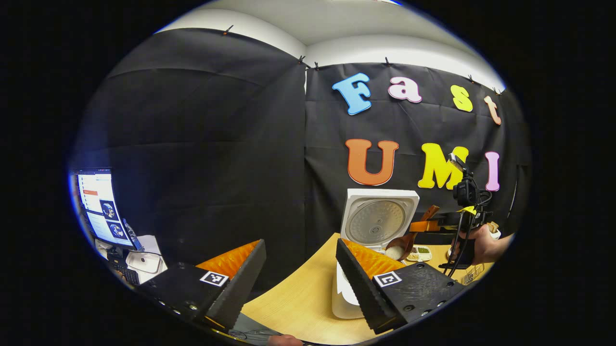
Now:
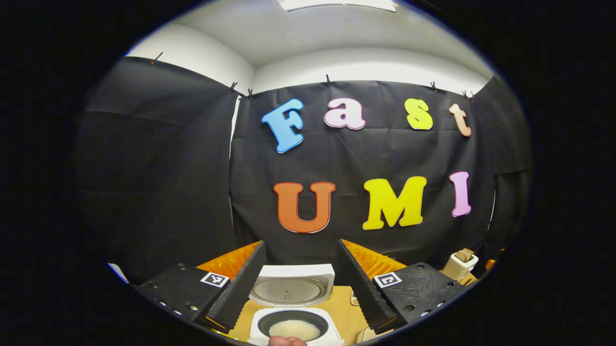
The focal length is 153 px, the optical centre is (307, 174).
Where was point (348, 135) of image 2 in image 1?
[408, 106]
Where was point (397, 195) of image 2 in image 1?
[446, 159]
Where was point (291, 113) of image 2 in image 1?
[359, 84]
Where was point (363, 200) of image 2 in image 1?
[420, 160]
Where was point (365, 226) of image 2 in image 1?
[419, 183]
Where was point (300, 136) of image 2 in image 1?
[368, 103]
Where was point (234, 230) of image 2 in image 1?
[301, 183]
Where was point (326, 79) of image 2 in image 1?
[385, 60]
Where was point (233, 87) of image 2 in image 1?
[301, 59]
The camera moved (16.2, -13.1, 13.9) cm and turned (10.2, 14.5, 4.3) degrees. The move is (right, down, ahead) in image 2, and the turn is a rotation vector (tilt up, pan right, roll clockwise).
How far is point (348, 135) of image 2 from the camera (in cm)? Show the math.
In image 1: (408, 106)
Lens distortion: too large to triangulate
Depth: about 72.0 cm
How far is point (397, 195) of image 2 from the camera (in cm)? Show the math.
In image 1: (446, 159)
Lens distortion: too large to triangulate
Depth: about 62.1 cm
